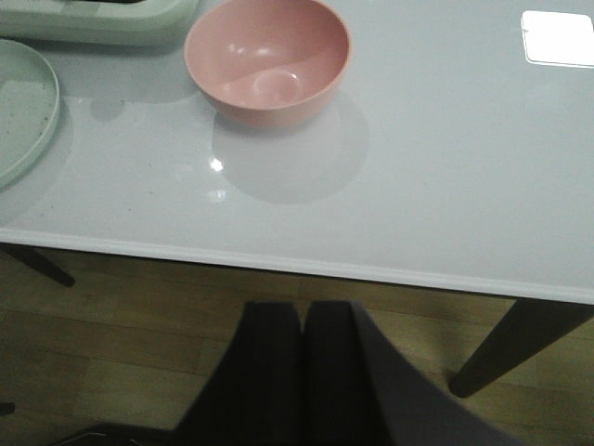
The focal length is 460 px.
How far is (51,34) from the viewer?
1.357 feet

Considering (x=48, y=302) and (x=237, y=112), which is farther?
(x=48, y=302)

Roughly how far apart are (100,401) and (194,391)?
20.9cm

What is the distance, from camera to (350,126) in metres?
0.40

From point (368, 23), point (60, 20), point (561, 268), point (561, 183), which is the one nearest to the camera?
point (561, 268)

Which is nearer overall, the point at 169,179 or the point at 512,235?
the point at 512,235

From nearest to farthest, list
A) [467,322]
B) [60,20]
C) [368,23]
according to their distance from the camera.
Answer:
1. [60,20]
2. [368,23]
3. [467,322]

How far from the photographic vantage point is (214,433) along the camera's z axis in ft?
0.22

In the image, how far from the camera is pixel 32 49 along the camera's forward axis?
0.41 m

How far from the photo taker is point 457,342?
1.06 metres

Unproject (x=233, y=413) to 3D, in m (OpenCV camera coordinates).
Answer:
(-0.009, 0.031, 0.072)

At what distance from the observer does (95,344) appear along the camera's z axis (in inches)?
42.98

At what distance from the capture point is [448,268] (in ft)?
1.09

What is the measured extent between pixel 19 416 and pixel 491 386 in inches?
40.93

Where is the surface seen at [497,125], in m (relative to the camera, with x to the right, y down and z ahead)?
(0.176, -0.074, 0.397)

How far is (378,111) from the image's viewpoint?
408 mm

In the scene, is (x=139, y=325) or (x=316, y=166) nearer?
(x=316, y=166)

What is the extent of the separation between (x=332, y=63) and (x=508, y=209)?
188 millimetres

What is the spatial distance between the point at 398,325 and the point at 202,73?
2.857ft

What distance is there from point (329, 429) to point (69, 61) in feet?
1.53

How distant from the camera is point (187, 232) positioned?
0.35 m

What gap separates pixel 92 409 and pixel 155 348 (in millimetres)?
177

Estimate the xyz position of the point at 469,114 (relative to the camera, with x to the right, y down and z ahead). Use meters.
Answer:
(0.154, -0.086, 0.404)
